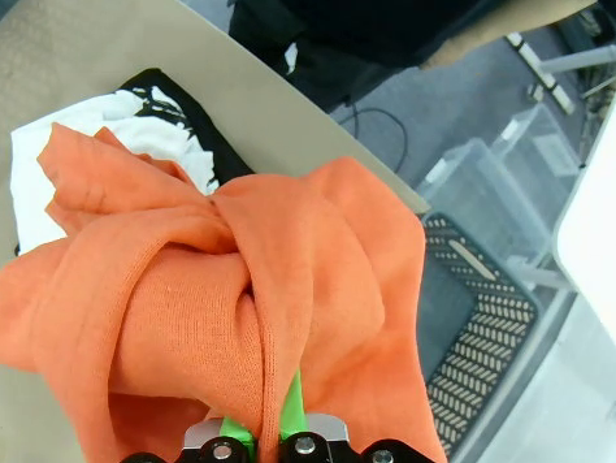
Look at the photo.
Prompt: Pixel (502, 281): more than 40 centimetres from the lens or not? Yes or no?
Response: Yes

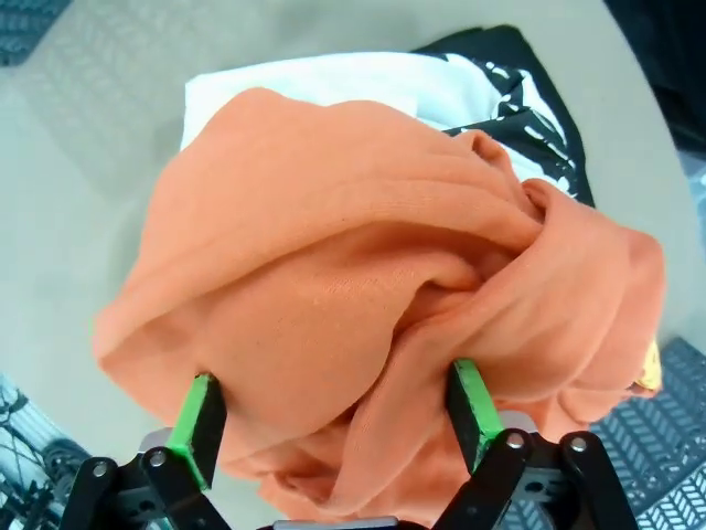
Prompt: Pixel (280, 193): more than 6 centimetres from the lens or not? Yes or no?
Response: Yes

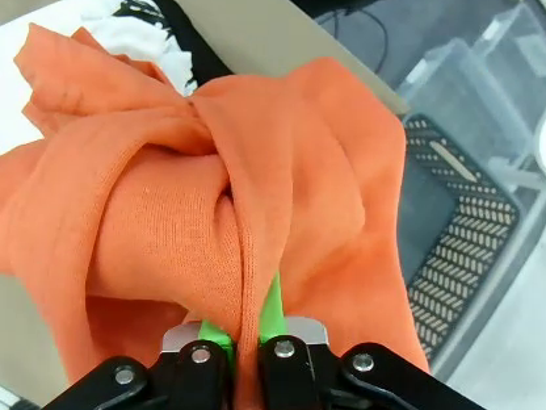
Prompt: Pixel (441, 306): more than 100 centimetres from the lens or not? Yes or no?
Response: No

